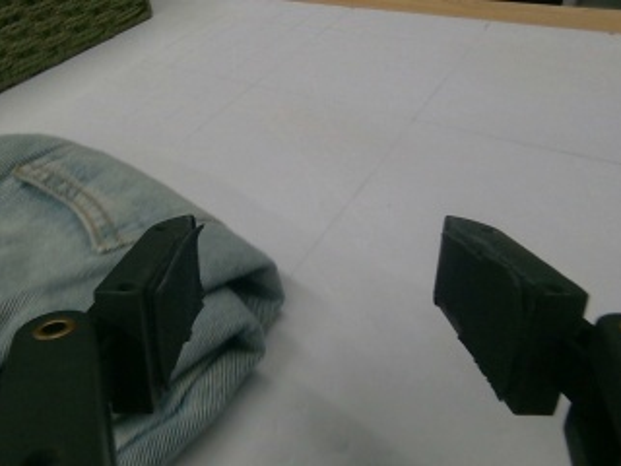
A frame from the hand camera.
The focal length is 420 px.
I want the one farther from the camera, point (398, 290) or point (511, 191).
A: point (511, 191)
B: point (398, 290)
A: point (511, 191)
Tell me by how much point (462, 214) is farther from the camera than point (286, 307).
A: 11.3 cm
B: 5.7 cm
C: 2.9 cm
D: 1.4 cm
C: 2.9 cm
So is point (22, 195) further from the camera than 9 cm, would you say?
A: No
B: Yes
B: Yes
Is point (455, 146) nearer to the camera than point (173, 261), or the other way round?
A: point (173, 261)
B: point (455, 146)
A: point (173, 261)
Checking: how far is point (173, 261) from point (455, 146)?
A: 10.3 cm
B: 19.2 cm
B: 19.2 cm
